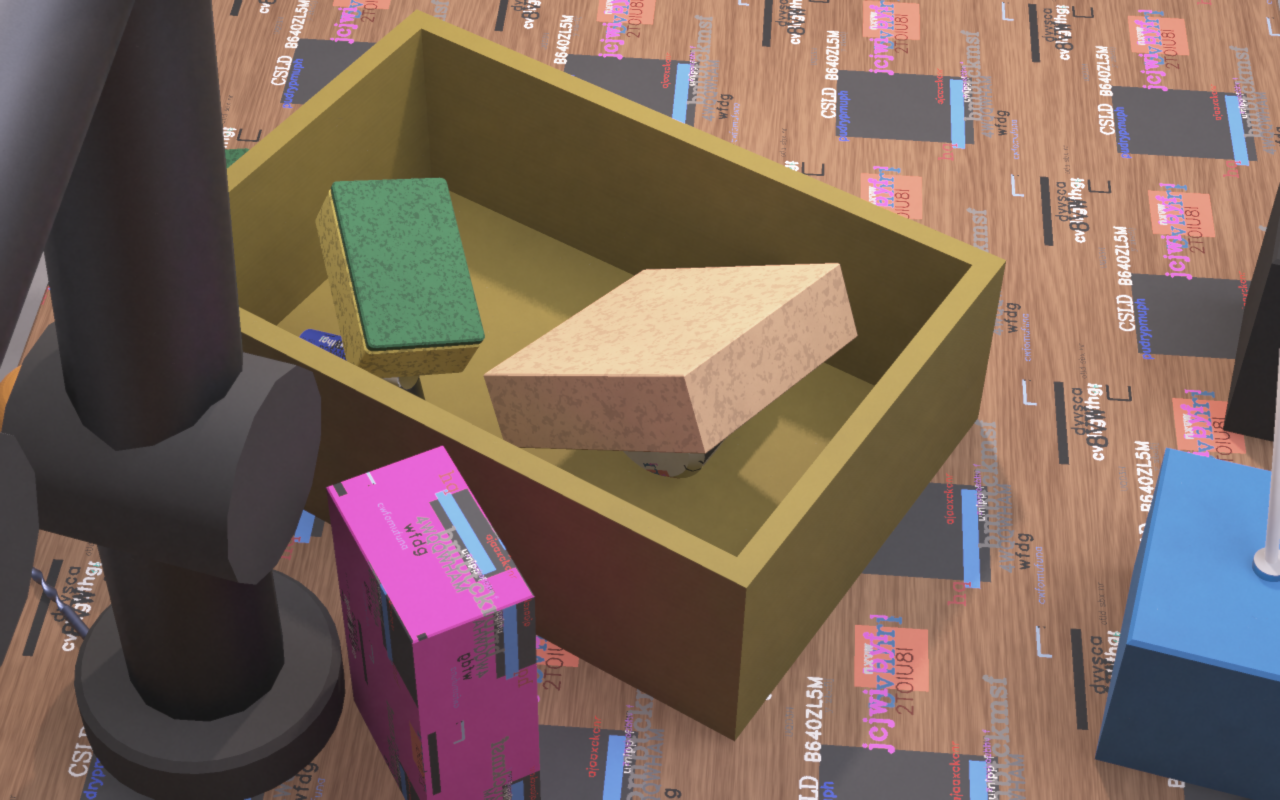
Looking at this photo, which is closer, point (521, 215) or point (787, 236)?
point (787, 236)

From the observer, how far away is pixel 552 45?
149.7 centimetres

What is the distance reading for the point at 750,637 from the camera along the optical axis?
1073mm

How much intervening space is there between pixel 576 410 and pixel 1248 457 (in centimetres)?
39.1

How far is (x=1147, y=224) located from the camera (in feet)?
4.548

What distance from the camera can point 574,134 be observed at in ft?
4.252

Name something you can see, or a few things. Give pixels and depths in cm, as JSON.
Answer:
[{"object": "box", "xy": [672, 359], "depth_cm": 108.9}]

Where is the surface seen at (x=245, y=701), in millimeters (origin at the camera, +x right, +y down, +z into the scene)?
(-187, 143, 1085)

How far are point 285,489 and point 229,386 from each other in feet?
0.221

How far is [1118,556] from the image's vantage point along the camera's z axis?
120.7 cm

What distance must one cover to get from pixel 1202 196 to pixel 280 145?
0.563 meters

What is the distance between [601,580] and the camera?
110.0cm

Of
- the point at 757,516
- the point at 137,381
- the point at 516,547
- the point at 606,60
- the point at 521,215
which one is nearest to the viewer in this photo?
the point at 137,381

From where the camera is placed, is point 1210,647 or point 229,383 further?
point 1210,647

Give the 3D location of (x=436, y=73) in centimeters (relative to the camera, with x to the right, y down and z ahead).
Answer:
(-11.8, -19.0, 133.1)

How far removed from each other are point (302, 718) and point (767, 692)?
0.751ft

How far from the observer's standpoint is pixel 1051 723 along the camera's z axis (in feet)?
3.717

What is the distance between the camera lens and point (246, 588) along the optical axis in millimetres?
1037
